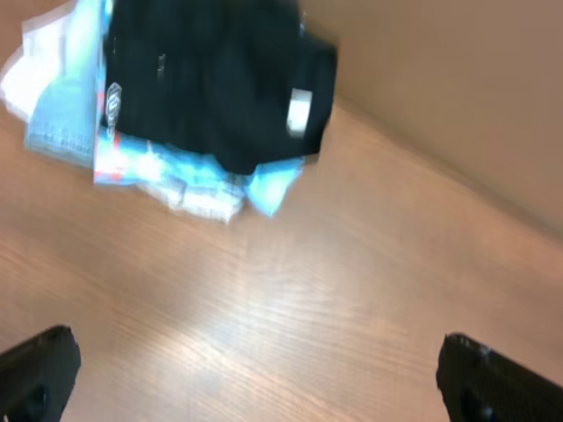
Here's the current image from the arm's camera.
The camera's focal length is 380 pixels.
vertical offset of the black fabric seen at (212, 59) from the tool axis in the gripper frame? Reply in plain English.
The gripper's vertical error to the black fabric seen at (212, 59), expressed in its own frame, is 1.7 inches up.

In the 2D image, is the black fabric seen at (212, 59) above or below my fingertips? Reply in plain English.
The black fabric seen at (212, 59) appears above the fingertips in the 2D image.

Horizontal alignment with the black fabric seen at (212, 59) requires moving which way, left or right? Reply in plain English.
In the photo, the black fabric seen at (212, 59) is found to the left of the gripper.

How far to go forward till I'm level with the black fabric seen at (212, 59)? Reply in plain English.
Along where the gripper points, the separation between its tips and the black fabric seen at (212, 59) is 12.8 inches.

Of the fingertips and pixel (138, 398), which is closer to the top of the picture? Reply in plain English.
The fingertips are nearer the top of the picture than pixel (138, 398).

